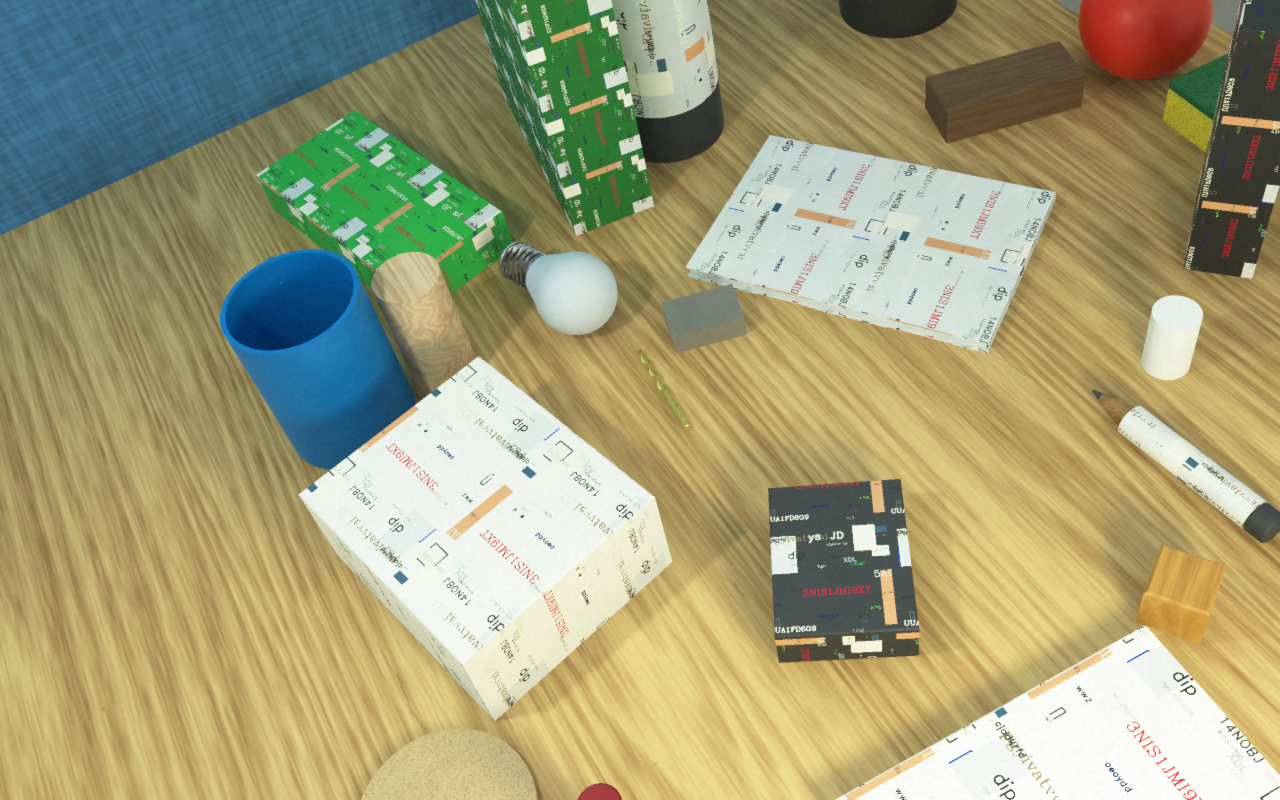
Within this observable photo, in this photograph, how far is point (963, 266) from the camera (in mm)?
778

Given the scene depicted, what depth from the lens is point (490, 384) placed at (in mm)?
707

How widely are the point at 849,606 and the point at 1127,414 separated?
192 millimetres

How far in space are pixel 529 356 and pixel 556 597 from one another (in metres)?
0.22

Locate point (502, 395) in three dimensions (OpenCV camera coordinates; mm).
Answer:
(-75, -2, 700)

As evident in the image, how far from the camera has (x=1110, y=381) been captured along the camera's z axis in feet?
2.36

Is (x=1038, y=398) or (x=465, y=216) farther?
(x=465, y=216)

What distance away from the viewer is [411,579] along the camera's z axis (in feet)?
2.08

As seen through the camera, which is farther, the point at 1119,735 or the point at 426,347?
the point at 426,347

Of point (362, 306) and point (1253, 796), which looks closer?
point (1253, 796)

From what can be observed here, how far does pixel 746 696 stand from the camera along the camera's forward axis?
63.5cm

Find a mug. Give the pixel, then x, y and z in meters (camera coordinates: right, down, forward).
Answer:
(325, 371), at (-0.174, -0.016, 0.705)

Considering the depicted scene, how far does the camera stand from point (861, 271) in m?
0.79

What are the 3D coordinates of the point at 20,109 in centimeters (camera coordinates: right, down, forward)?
(-44.5, -20.9, 91.7)

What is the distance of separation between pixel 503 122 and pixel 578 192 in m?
0.15

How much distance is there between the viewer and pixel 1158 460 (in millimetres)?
672

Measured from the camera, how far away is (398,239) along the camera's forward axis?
0.84m

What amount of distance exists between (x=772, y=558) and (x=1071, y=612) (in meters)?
0.15
